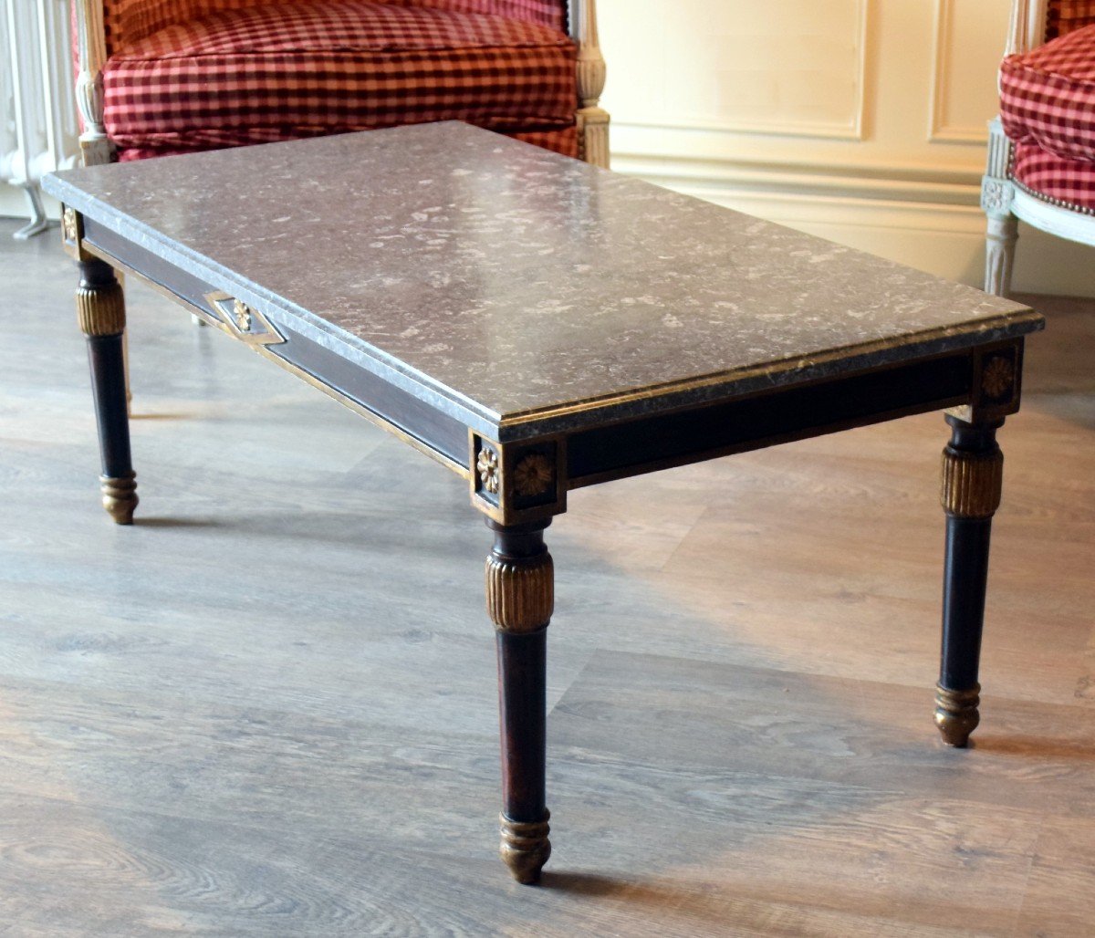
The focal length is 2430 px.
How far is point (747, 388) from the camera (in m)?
2.331
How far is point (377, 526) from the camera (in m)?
3.326
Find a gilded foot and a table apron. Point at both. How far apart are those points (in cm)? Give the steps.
Gilded foot: at (525, 848), depth ≈ 247.0 cm
Table apron: at (766, 418), depth ≈ 238.5 cm
Gap across the image ≈ 49.6 cm
Depth gap = 247.0 - 238.5 = 8.5 cm
Distance = √(gap across the image² + depth gap²) = √(49.6² + 8.5²) = 50.3 cm
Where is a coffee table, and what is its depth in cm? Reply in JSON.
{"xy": [548, 346], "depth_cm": 240.4}
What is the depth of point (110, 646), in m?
2.978
